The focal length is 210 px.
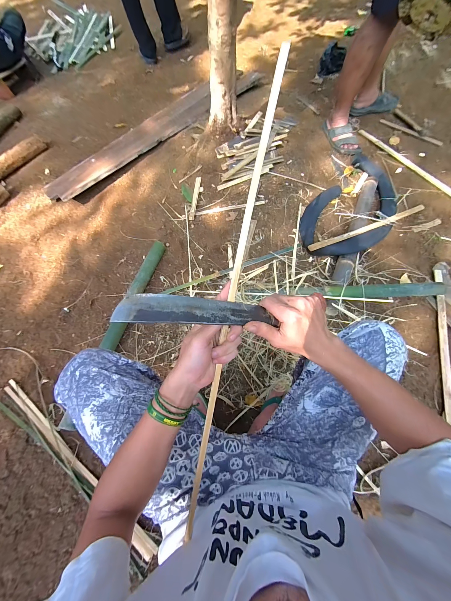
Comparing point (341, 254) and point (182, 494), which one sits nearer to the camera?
point (182, 494)

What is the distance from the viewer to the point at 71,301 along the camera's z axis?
3.038 ft

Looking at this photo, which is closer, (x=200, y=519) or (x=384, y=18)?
(x=200, y=519)

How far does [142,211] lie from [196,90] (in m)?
1.138

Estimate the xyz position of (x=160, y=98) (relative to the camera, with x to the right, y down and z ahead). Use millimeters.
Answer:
(-468, -1447, 1542)

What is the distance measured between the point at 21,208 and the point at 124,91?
1.201m

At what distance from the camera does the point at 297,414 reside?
1.505ft

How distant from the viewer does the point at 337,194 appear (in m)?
1.022

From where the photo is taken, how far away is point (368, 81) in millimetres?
1220

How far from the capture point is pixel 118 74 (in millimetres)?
1730

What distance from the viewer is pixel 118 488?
0.300 metres

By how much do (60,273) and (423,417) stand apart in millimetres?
1278

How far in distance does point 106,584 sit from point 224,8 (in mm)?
1381

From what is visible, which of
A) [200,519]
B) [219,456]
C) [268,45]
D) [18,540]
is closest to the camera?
[200,519]

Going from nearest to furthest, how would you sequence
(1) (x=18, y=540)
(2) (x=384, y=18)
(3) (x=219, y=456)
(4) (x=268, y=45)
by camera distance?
(3) (x=219, y=456) → (1) (x=18, y=540) → (2) (x=384, y=18) → (4) (x=268, y=45)

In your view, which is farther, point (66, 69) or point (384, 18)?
point (66, 69)

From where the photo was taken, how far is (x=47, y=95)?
1.610m

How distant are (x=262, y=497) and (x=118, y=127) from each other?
1.952 m

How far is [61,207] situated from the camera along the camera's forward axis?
45.53 inches

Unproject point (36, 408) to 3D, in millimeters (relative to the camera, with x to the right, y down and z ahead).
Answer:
(-660, 377, 748)

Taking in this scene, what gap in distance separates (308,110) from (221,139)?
0.683m

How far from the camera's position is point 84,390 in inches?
15.75

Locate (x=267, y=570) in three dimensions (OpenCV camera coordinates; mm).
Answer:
(39, 251, 200)
